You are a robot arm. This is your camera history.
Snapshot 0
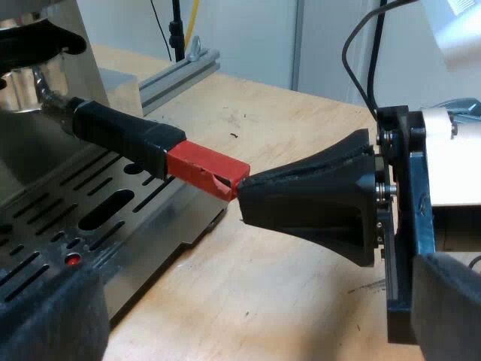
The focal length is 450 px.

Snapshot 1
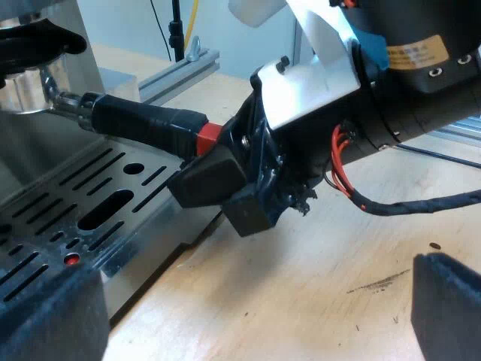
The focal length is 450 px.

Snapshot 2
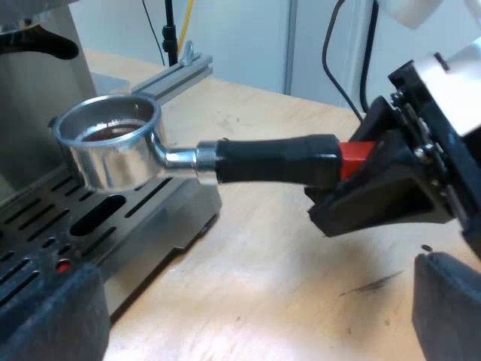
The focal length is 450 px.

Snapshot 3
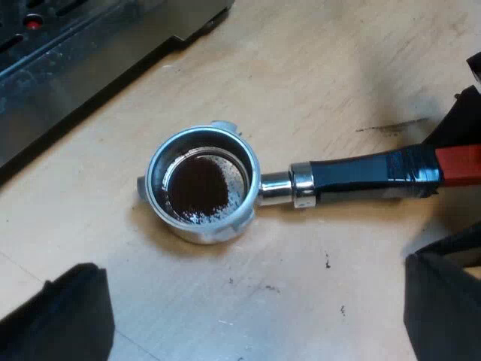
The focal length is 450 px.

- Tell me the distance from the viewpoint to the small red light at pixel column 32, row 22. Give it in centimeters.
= 25.3
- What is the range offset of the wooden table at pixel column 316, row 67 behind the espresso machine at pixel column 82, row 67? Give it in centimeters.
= 10.4
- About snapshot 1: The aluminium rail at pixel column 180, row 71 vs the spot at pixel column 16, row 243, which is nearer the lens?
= spot at pixel column 16, row 243
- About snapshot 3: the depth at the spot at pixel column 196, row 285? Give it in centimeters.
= 24.3
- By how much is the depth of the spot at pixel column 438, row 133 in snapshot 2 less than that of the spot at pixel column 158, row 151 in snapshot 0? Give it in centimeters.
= 5.8
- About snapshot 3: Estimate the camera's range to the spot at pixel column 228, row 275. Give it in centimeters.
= 25.0
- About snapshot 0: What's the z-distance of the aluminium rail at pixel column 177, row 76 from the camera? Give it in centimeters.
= 66.1
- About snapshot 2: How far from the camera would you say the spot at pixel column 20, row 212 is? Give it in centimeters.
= 36.9
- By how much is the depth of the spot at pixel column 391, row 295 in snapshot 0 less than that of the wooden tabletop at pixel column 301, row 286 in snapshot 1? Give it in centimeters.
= 19.0
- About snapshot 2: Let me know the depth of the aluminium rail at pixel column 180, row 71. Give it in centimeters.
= 68.6
